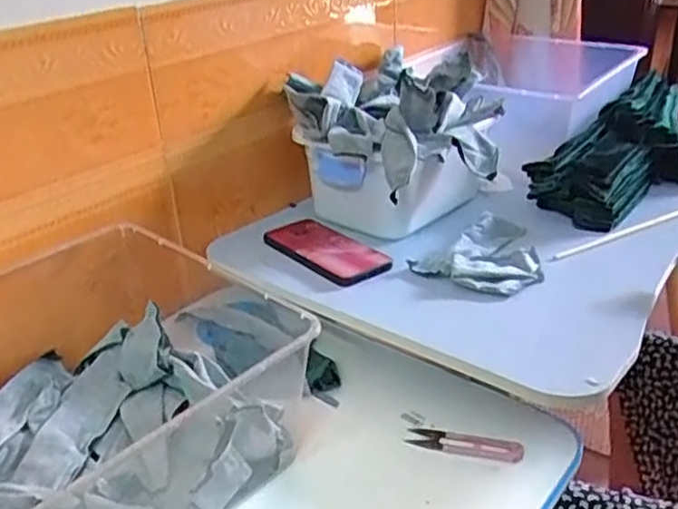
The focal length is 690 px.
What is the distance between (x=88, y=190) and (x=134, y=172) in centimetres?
6.0

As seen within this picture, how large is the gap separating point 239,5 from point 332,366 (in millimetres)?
469

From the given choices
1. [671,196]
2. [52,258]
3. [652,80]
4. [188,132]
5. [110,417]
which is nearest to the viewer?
[110,417]

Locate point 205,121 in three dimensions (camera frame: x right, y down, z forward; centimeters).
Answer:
(-16.5, -16.4, 84.2)

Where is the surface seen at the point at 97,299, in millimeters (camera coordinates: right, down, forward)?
(-278, 52, 784)

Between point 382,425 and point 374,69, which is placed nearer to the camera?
point 382,425

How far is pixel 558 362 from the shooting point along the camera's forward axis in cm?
74.4

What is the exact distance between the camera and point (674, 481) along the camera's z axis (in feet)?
3.27

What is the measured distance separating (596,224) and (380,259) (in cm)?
30.7

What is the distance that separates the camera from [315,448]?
62.3 centimetres

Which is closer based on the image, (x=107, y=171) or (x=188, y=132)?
(x=107, y=171)

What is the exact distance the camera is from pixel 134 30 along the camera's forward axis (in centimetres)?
75.2

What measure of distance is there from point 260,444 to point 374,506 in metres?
0.11

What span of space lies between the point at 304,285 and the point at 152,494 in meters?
0.29

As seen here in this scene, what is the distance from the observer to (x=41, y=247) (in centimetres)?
71.2

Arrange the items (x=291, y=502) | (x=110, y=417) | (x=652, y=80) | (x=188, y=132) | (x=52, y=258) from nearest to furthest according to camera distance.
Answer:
(x=291, y=502), (x=110, y=417), (x=52, y=258), (x=188, y=132), (x=652, y=80)

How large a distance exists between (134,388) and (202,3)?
0.45 m

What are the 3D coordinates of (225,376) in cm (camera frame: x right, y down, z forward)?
(-11.2, 12.0, 67.1)

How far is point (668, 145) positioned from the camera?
3.425 feet

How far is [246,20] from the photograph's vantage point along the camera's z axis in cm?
88.1

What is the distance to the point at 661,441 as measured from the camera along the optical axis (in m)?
1.05

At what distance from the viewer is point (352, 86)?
97.7cm

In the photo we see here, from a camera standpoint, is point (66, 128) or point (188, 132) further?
point (188, 132)
